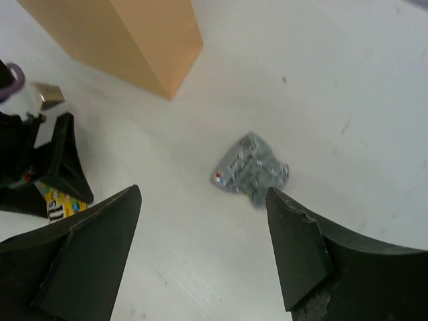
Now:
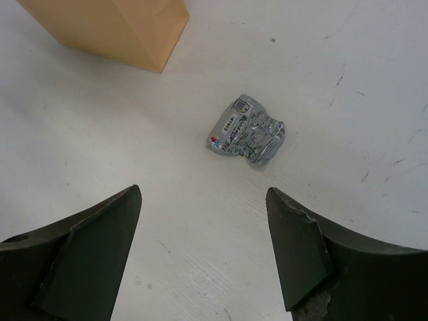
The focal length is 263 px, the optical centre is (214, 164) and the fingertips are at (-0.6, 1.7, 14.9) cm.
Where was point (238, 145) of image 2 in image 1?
[242, 184]
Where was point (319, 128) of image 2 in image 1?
[322, 175]
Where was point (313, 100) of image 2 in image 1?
[318, 146]
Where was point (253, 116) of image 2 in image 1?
[259, 155]
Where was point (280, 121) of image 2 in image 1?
[285, 164]
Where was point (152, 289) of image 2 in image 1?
[146, 318]
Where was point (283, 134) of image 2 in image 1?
[287, 179]
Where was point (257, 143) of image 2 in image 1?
[261, 184]
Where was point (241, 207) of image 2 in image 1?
[240, 245]
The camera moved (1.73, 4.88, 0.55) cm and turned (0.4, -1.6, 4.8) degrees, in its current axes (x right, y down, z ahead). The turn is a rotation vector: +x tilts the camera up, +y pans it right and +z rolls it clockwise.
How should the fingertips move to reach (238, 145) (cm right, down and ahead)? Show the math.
Match in image 1: (242, 184)
Lens distortion: small
With the camera's turn undone = (242, 184) rotated by (-0.4, 1.6, -4.8) degrees = (251, 183)
Parallax in y = 183 - 145 = 38 px
Pixels from centre = 183 - 164 = 19 px
Depth = (focal length * move down - pixels from centre * move ahead) / parallax = (263 * 4.88 - 19 * 0.55) / 38 = (1283.44 - 10.45) / 38 = 1272.99 / 38 = 33.5 cm
Right of the camera = (x - centre x) * depth / focal length = (238 - 214) * 33.5 / 263 = 3.1 cm
Down from the camera = (y - centre y) * depth / focal length = (145 - 164) * 33.5 / 263 = -2.4 cm
From the fingertips = (right, down, depth) - fingertips = (3.1, -2.4, 33.5) - (-0.6, 1.7, 14.9) = (3.7, -4.1, 18.6) cm
Between the fingers? no
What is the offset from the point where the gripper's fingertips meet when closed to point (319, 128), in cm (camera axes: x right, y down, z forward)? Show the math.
Match in image 1: (322, 175)
Lens distortion: small
With the camera's turn undone = (322, 175) rotated by (-0.4, 1.6, -4.8) degrees = (331, 167)
Parallax in y = 167 - 128 = 39 px
Pixels from centre = 167 - 164 = 3 px
Depth = (focal length * move down - pixels from centre * move ahead) / parallax = (263 * 4.88 - 3 * 0.55) / 39 = (1283.44 - 1.65) / 39 = 1281.79 / 39 = 32.9 cm
Right of the camera = (x - centre x) * depth / focal length = (319 - 214) * 32.9 / 263 = 13.1 cm
Down from the camera = (y - centre y) * depth / focal length = (128 - 164) * 32.9 / 263 = -4.5 cm
From the fingertips = (right, down, depth) - fingertips = (13.1, -4.5, 32.9) - (-0.6, 1.7, 14.9) = (13.7, -6.2, 18.0) cm
Between the fingers? no
